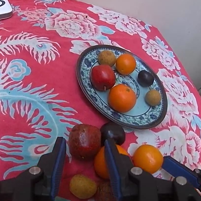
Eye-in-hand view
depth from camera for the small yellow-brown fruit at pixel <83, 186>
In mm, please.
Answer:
around 111 millimetres
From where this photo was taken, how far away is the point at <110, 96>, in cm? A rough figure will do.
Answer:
around 17 centimetres
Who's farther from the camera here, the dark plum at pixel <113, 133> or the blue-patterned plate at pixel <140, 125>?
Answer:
the blue-patterned plate
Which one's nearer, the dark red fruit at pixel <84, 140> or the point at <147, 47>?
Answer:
the dark red fruit at pixel <84, 140>
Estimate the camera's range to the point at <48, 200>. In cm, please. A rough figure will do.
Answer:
around 6 centimetres
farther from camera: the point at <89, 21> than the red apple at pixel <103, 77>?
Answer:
yes
